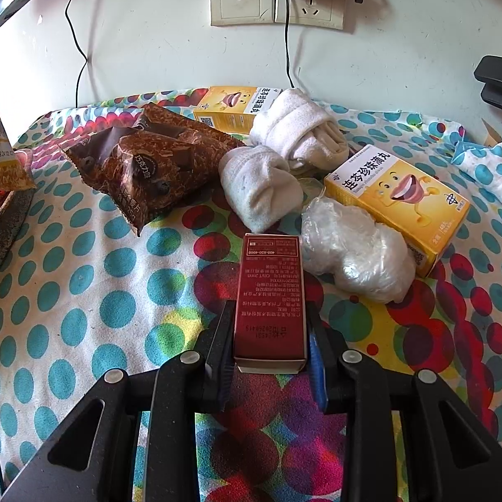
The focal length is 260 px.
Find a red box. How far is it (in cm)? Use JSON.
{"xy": [270, 295], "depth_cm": 10.5}
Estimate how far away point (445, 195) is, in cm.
12.6
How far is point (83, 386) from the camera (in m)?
0.10
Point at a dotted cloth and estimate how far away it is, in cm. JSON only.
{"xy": [75, 295], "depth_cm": 13.0}
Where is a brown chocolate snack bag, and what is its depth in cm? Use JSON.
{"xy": [150, 162], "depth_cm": 13.7}
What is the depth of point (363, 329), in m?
0.12
